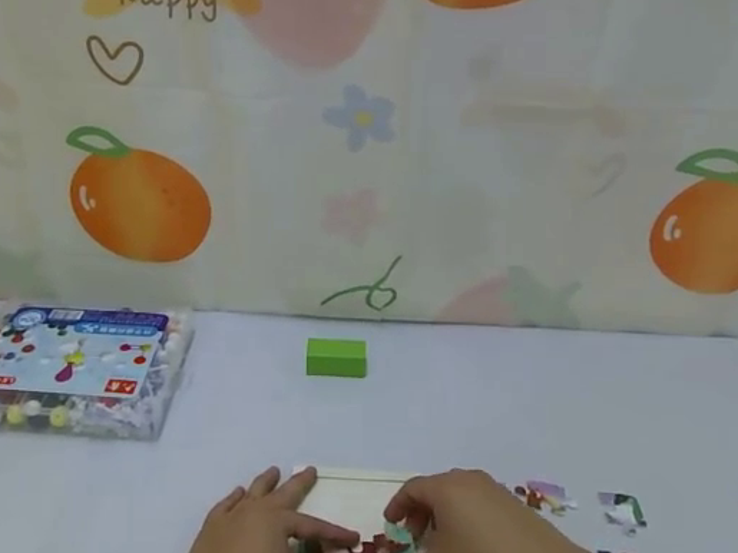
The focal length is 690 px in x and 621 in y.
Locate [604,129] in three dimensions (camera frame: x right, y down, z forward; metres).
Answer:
(0.221, -0.157, 0.671)

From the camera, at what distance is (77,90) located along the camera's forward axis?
2.038 ft

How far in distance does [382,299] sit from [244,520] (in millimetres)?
324

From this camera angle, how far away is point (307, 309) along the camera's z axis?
789 mm

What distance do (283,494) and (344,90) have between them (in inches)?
15.14

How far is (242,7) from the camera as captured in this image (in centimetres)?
56.3

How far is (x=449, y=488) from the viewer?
0.521m

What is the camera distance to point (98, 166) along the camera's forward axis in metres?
0.684

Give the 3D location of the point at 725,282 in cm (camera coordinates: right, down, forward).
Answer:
(37.4, 0.2, 79.2)

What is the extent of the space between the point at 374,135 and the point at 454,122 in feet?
0.251

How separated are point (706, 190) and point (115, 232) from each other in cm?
61.0

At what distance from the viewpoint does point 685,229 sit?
0.747 metres

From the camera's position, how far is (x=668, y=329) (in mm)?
840

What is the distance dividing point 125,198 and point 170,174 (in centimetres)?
6.4

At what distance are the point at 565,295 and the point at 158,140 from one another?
1.566 ft

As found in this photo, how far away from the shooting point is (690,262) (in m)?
0.775

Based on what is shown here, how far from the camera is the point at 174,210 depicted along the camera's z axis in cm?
70.6

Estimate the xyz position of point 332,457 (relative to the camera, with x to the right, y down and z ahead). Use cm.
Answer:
(-3.6, 18.1, 66.6)
